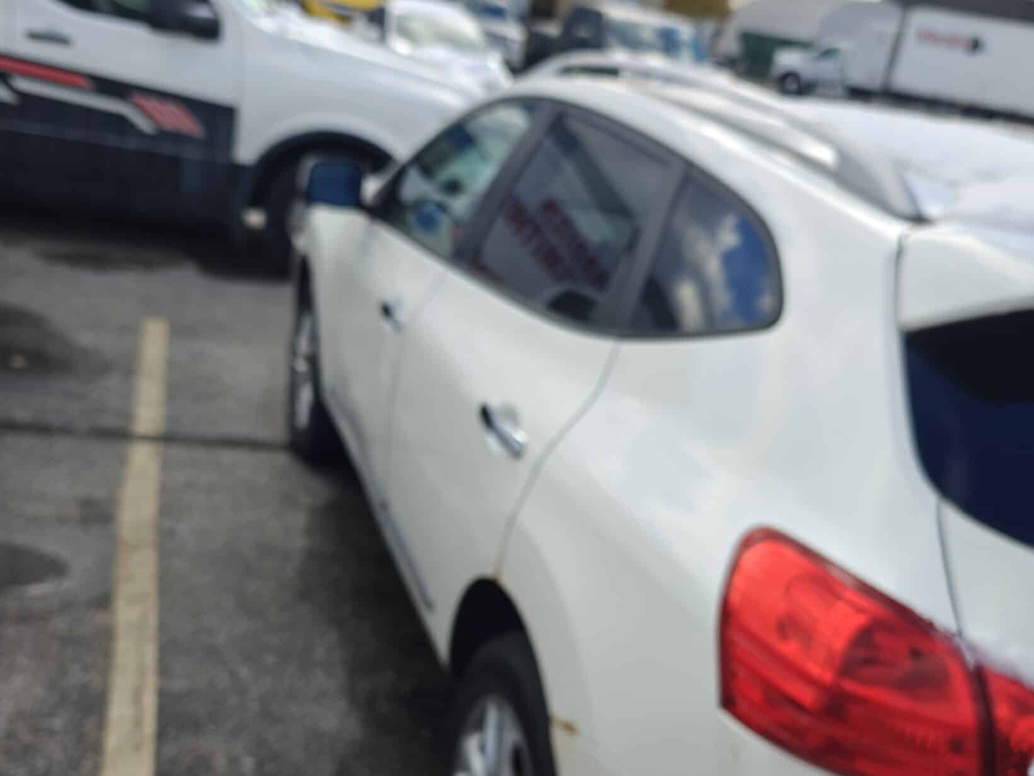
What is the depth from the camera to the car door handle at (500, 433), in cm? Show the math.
Edge pixels: (490, 404), (518, 460)
Actual size across the view ~ 11.3 cm
Apparent size = sqrt((518 - 490)**2 + (460 - 404)**2) = 63 px
Focal length ~ 1070 px
Depth = focal length * actual size / apparent size = 1070 * 11.3 / 63 = 191.9 cm
